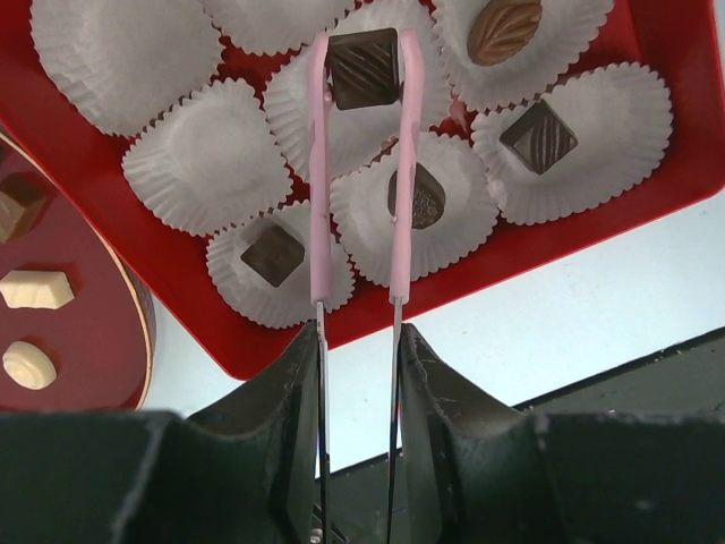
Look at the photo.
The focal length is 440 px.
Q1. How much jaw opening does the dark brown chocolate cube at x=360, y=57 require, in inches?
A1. 0.9

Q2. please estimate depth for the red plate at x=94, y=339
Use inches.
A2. 12.2

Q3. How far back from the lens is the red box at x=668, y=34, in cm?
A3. 16.9

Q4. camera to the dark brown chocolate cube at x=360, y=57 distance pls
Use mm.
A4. 154

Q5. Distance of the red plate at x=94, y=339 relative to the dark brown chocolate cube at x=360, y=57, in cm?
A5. 27.5

